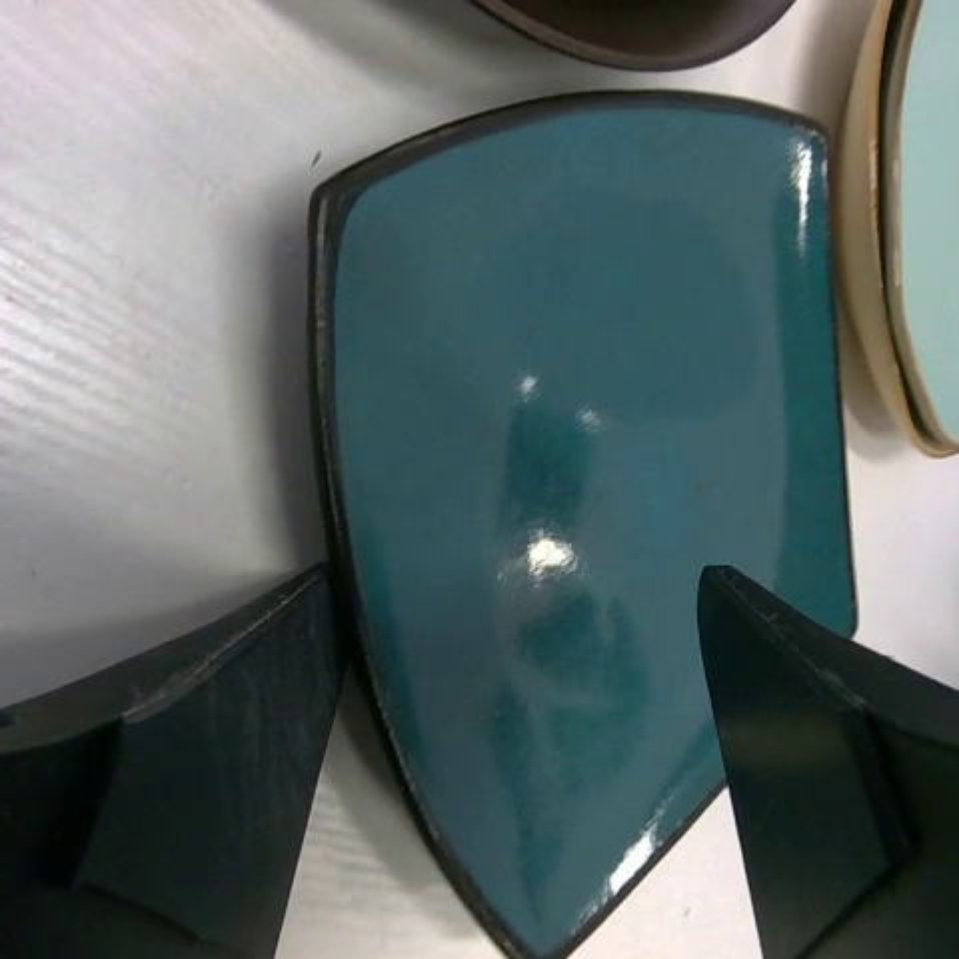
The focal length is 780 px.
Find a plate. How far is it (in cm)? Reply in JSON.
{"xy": [574, 304], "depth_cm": 16.6}
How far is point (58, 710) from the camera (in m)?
0.079
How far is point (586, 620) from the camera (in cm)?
18.2
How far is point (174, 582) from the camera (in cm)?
12.8
